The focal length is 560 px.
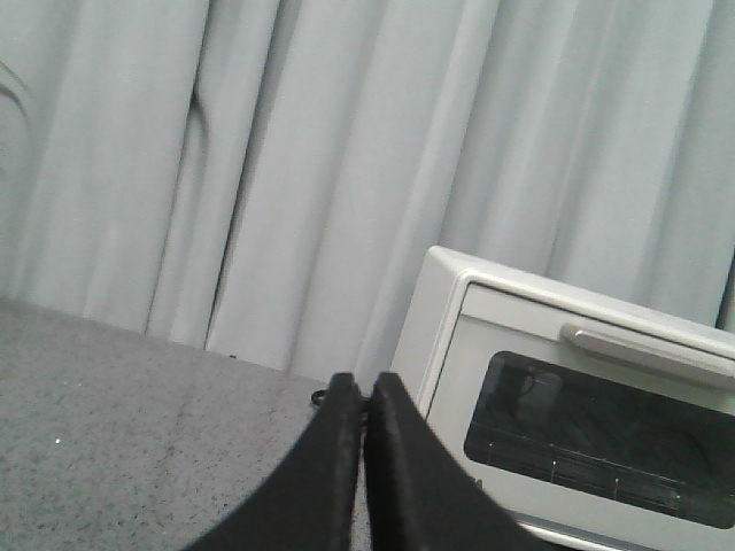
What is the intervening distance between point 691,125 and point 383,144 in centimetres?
38.7

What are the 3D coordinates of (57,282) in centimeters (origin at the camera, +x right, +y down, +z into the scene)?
(-37.8, 3.7, 69.6)

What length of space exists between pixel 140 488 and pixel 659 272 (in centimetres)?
65.2

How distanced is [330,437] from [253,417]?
499mm

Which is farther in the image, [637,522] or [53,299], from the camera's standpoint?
[53,299]

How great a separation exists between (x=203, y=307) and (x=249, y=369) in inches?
3.75

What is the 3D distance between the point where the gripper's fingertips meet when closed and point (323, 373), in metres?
0.622

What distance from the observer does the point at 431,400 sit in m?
0.424

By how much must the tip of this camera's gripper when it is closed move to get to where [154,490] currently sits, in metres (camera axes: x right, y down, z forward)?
(-0.148, 0.132, 0.280)

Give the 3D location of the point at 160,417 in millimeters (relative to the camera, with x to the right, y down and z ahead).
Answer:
(-184, 145, 503)

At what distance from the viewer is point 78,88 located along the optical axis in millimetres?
676

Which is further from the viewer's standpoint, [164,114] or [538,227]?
[538,227]

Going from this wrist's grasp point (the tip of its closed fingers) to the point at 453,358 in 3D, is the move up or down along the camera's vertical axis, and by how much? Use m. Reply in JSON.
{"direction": "down", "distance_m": 0.046}

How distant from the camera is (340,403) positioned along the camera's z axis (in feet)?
0.312

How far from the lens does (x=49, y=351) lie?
22.61 inches

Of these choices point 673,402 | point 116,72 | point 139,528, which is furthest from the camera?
point 116,72

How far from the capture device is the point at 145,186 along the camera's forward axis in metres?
0.681

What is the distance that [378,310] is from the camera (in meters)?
0.698

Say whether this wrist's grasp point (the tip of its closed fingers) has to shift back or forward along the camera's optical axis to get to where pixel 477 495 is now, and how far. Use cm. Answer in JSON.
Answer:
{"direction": "back", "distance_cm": 4.5}

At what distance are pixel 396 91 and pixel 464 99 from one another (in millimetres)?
83

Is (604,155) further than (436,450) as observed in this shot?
Yes

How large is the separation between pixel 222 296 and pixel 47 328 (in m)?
0.189

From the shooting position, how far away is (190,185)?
27.18 inches

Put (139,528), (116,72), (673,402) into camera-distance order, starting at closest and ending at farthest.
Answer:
(139,528) → (673,402) → (116,72)

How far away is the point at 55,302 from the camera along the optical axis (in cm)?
69.8

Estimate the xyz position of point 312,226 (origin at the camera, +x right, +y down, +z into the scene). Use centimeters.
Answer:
(-6.8, -3.2, 69.8)

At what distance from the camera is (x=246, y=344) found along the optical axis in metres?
0.703
